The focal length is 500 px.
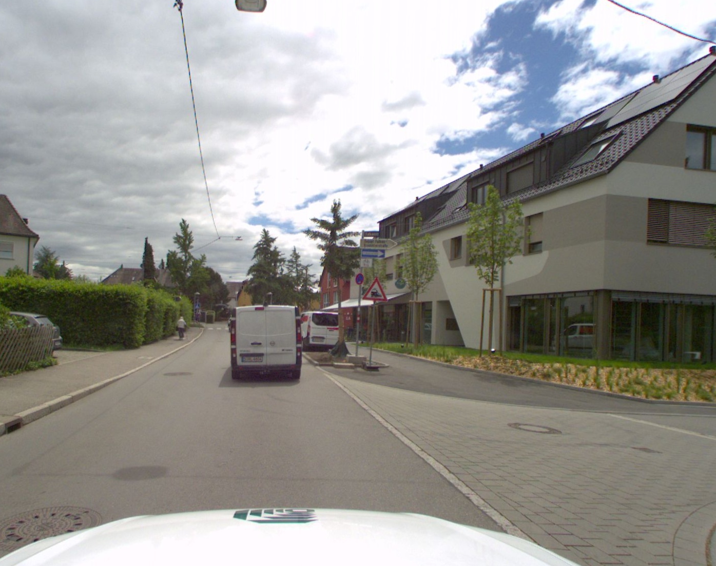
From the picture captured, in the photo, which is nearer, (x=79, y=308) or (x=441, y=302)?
(x=79, y=308)

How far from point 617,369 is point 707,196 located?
9.99 metres

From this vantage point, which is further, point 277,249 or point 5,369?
point 277,249

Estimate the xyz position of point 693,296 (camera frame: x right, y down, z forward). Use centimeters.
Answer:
(1247, 62, 2182)

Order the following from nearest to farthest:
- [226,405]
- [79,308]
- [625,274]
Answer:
[226,405] < [79,308] < [625,274]

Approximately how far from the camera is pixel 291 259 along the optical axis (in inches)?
2973

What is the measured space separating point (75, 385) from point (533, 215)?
20652 millimetres

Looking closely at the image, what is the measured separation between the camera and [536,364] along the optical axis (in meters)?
17.2

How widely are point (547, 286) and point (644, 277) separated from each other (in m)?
3.35

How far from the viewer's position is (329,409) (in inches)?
336

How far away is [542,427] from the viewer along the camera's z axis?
873cm

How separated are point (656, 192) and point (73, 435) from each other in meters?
21.8

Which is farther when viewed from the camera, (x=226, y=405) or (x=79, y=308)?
(x=79, y=308)

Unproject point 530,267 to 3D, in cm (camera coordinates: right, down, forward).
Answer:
(735, -59, 2409)

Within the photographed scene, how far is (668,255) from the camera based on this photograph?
21369mm

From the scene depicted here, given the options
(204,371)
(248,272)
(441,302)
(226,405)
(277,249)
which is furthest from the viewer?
(277,249)

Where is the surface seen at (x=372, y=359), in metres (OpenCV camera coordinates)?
(0.39, 2.91, 19.13)

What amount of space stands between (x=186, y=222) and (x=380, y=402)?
58.7 metres

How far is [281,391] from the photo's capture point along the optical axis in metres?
10.7

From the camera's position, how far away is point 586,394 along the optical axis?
14291 mm

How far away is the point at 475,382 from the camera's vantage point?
14.8m

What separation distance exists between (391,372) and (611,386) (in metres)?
5.88

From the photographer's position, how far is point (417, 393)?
38.5 ft
